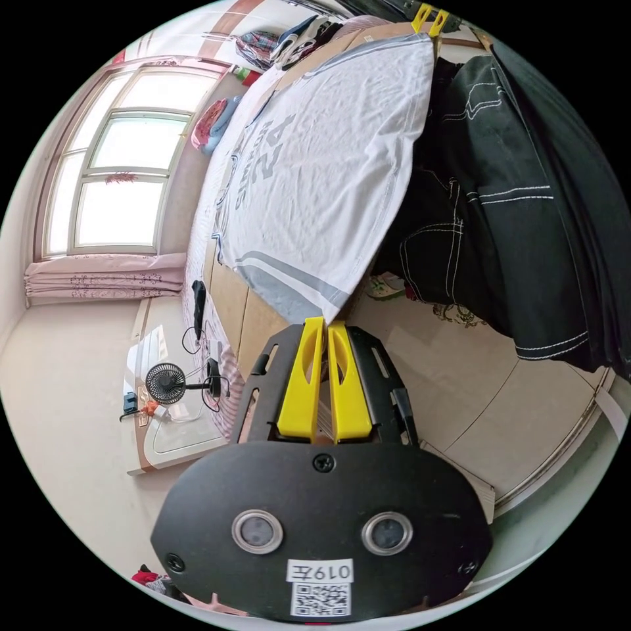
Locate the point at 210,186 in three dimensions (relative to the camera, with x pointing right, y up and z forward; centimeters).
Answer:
(-80.1, 99.8, 103.0)

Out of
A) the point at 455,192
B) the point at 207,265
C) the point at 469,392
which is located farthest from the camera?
the point at 207,265

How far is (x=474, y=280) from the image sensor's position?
134 mm

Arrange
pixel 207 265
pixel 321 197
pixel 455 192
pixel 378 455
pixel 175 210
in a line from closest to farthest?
pixel 378 455 < pixel 455 192 < pixel 321 197 < pixel 207 265 < pixel 175 210

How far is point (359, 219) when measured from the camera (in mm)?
165

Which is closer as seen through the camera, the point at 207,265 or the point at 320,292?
the point at 320,292

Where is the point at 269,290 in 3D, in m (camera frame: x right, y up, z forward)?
(-0.080, 0.050, 0.297)

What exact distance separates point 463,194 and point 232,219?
1.850 feet

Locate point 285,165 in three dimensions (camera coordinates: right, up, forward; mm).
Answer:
(-57, 273, 256)

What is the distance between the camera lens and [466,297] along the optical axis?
155mm

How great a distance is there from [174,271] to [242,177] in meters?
1.833

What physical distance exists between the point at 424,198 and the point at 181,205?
94.26 inches

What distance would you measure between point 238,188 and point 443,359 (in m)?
0.951

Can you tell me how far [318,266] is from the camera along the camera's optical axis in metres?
0.210

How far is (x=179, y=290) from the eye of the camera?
1729 millimetres

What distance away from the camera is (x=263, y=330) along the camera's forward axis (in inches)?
12.58

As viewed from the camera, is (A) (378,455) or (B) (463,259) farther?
(B) (463,259)

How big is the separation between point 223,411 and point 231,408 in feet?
0.311

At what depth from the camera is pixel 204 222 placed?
1047mm

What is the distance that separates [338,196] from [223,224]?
549mm

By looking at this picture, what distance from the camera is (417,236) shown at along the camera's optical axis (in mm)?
160

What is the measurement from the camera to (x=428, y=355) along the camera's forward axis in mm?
687
